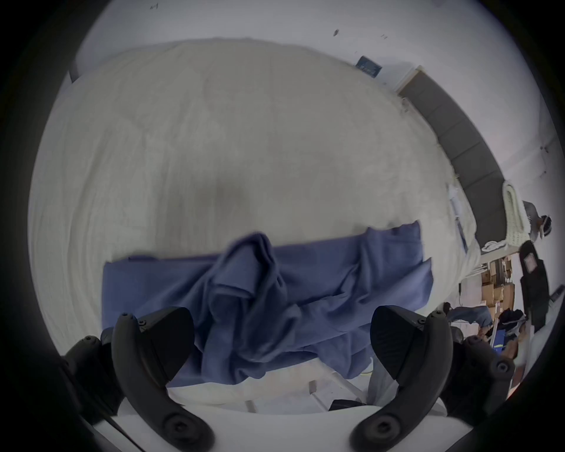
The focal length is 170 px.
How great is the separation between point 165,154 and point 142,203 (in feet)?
0.23

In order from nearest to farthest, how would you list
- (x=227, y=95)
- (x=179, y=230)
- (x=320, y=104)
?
1. (x=179, y=230)
2. (x=227, y=95)
3. (x=320, y=104)

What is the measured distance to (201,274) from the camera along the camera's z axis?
140 mm

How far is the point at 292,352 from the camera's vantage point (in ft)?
0.50

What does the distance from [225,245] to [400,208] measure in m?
0.32

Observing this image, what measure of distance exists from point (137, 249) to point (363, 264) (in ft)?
0.86

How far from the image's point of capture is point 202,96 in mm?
205

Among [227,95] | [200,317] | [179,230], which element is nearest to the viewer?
[200,317]

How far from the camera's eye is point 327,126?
271 mm

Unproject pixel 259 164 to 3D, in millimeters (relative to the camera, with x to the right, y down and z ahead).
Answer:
(-29, -78, 199)

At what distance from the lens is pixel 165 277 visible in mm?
127

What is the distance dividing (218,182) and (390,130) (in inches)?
20.16

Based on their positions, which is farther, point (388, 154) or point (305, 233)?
point (388, 154)

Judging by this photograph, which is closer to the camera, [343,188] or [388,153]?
[343,188]

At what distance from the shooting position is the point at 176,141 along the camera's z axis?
17.1 cm

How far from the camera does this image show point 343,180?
0.24 m

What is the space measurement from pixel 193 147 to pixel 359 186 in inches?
9.89

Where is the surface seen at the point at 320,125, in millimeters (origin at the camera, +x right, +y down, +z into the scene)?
(68, -185, 265)

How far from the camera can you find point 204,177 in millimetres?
172

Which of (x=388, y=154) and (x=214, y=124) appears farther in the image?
(x=388, y=154)

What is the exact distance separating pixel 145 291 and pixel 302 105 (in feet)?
1.24

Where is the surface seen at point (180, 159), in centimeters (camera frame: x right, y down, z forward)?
(-12.4, -8.2, 16.7)

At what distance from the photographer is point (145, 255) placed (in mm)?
130
